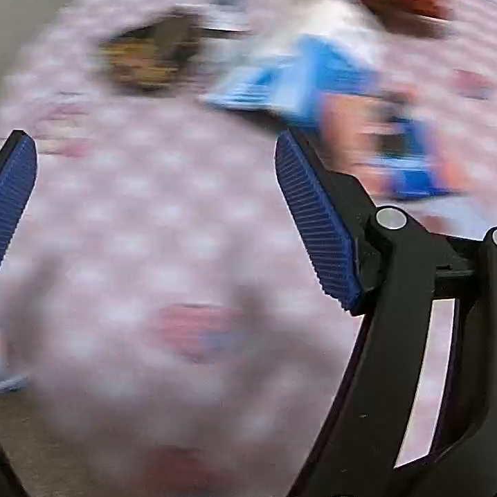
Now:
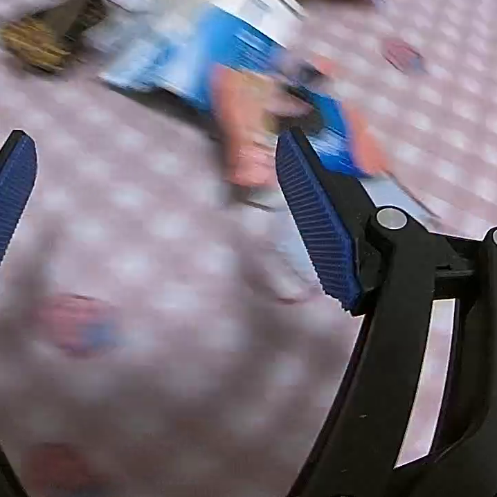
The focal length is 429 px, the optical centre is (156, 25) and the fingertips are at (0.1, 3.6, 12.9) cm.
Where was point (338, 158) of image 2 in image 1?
[418, 175]
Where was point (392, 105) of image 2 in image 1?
[465, 128]
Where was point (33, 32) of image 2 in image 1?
[136, 51]
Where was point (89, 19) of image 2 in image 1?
[192, 40]
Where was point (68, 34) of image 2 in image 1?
[174, 53]
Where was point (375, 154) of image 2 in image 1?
[451, 172]
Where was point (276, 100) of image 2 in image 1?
[374, 122]
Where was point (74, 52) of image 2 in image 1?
[179, 71]
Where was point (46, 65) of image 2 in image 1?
[148, 83]
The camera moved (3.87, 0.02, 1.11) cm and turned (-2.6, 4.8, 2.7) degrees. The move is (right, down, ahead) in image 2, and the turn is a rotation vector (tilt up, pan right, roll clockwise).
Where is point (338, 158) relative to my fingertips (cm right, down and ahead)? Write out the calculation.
Match in image 1: (418, 175)
Lens distortion: too large to triangulate
Estimated depth ≈ 17.3 cm
Right of the camera ≈ 8.2 cm
Down from the camera ≈ 5.9 cm
From the fingertips = (right, down, depth) - fingertips = (8.2, 5.9, 17.3) - (0.1, 3.6, 12.9) = (8.1, 2.3, 4.4) cm
Would the fingertips close on that exact spot? no
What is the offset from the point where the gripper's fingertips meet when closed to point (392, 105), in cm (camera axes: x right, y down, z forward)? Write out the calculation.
Match in image 1: (465, 128)
Lens distortion: too large to triangulate
Estimated depth ≈ 20.3 cm
Right of the camera ≈ 12.8 cm
Down from the camera ≈ 4.3 cm
From the fingertips = (right, down, depth) - fingertips = (12.8, 4.3, 20.3) - (0.1, 3.6, 12.9) = (12.7, 0.7, 7.4) cm
Would the fingertips close on that exact spot? no
